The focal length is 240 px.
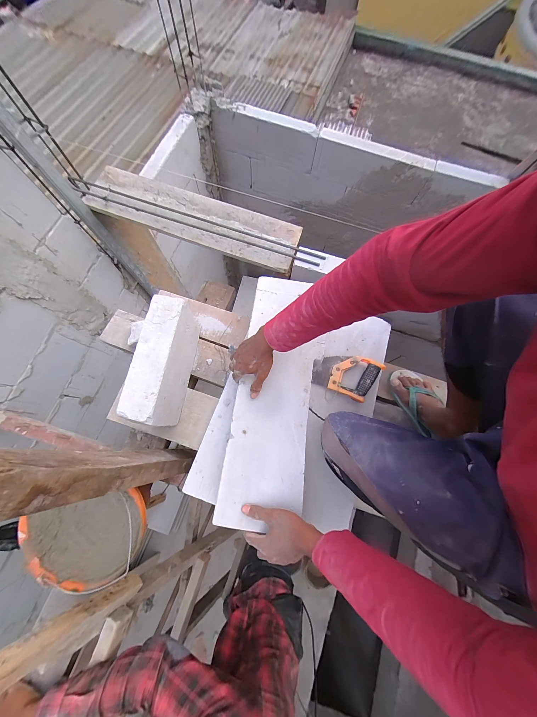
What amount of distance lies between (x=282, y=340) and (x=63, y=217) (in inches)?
36.69

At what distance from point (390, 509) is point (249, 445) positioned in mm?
289

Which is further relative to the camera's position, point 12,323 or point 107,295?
point 107,295

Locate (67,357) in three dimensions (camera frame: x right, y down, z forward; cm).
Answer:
(-85.2, -0.4, 99.7)

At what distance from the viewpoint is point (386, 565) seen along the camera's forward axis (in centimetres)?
34.0

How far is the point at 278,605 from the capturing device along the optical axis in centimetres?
84.2

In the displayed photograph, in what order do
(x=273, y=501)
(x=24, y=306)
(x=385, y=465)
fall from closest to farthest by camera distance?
(x=385, y=465), (x=273, y=501), (x=24, y=306)

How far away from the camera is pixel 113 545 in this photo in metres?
0.50

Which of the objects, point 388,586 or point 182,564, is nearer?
point 388,586

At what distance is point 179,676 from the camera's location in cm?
51.5

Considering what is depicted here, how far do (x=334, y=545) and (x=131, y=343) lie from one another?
68.6cm

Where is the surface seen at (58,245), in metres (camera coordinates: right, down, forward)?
(-0.722, -0.388, 0.811)

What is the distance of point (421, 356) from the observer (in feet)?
3.48

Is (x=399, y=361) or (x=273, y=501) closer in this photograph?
(x=273, y=501)

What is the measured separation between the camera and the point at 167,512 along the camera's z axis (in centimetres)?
209.7

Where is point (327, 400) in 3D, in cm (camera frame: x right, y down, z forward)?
(15.6, 11.2, 62.9)

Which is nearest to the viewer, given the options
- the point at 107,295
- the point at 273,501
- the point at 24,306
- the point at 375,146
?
the point at 273,501

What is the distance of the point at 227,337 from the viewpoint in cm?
75.8

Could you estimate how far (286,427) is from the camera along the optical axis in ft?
1.77

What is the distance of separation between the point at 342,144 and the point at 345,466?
5.063 feet

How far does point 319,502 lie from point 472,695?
399 millimetres

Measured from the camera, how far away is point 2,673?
1.285ft

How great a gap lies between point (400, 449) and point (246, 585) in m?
0.92
